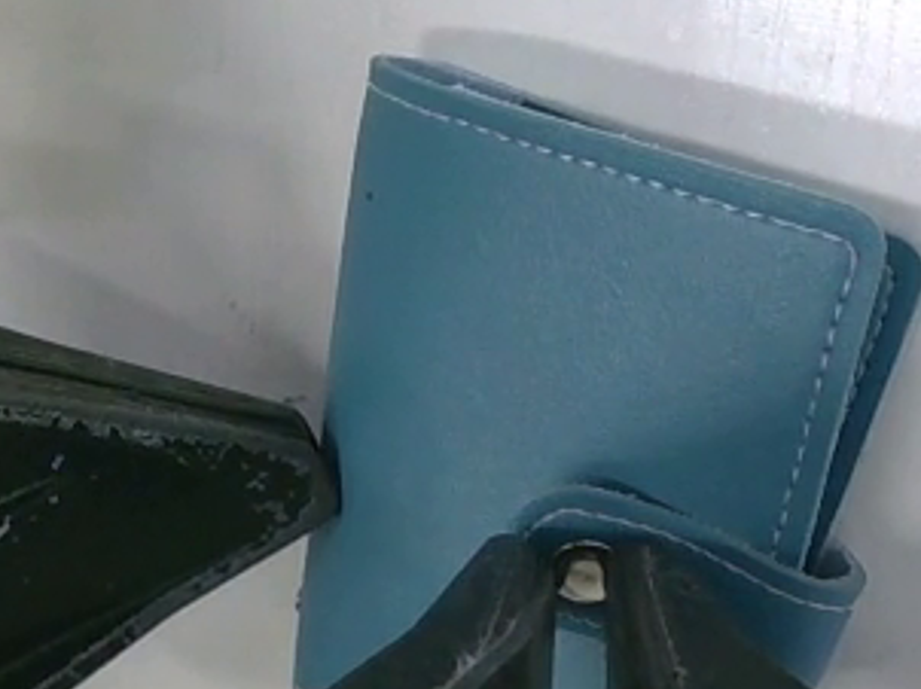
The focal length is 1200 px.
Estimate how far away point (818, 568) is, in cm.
15.2
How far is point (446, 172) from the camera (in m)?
0.154
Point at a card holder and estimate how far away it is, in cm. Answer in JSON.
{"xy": [605, 333], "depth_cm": 14.7}
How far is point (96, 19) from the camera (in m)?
0.195
